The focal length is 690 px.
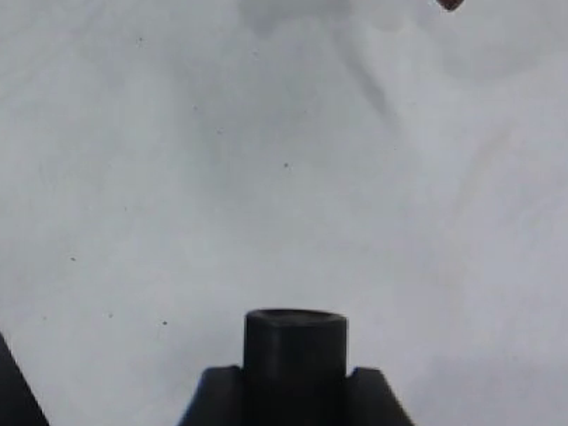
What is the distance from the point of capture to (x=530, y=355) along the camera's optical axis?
325mm

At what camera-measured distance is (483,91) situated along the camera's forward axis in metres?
0.345

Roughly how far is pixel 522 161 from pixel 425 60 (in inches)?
2.73

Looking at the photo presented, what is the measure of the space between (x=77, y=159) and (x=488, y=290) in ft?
0.661

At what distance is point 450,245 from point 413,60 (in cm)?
9.4

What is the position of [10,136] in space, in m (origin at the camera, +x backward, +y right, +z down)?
(-0.315, -0.124, -0.035)

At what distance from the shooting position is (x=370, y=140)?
0.335 metres

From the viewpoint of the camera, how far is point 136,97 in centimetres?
32.5

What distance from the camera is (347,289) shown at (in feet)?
1.052

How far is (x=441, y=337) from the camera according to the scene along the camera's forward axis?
0.322 metres

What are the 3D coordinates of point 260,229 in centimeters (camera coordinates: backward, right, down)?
(-32.1, -1.1, 0.8)

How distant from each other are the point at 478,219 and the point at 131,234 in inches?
6.50

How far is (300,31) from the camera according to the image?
34.0cm

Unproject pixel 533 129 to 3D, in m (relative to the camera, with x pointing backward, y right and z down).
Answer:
(-0.345, 0.125, -0.042)

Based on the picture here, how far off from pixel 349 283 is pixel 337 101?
0.291 ft

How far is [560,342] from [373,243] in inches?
3.93

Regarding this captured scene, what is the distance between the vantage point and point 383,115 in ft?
1.107

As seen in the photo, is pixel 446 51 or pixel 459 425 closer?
pixel 459 425

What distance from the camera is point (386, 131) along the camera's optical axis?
1.104 ft
